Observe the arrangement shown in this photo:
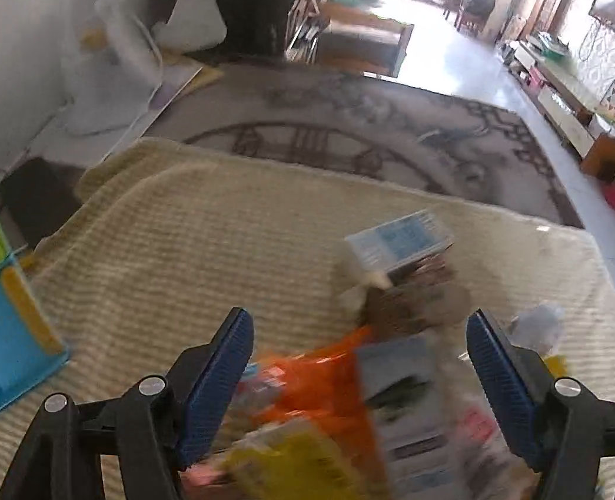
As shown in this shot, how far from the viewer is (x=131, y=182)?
40.0cm

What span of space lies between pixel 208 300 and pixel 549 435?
0.304 metres

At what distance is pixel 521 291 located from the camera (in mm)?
368

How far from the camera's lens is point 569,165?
2.069 meters

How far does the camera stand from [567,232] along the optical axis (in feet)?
1.456

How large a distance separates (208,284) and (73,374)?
15.8cm

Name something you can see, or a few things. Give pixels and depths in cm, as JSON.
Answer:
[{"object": "blue-white box", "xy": [398, 238], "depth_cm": 34.9}, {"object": "grey patterned rug", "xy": [360, 132], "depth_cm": 53.3}, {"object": "grey-white box", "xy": [408, 415], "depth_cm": 21.4}, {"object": "orange wrapper", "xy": [325, 380], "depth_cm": 23.6}, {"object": "white fan", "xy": [107, 61], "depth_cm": 43.0}, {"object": "yellow packet", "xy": [313, 486], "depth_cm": 18.7}]

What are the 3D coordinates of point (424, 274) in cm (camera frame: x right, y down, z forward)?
(10.3, 2.3, 31.0)

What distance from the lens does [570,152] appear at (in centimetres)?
219.6

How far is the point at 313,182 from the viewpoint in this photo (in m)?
0.442

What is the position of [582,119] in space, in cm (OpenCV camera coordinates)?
(207.0, -98.2, 204.3)

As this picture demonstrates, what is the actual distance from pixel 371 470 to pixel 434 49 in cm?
387.0

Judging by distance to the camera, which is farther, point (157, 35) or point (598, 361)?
point (157, 35)

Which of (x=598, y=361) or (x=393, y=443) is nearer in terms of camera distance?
(x=393, y=443)

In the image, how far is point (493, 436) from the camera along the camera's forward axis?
21.7 centimetres

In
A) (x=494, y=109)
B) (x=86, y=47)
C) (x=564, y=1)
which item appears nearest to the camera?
(x=86, y=47)

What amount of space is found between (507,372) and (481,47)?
4.761m

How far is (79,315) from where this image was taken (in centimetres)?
29.0
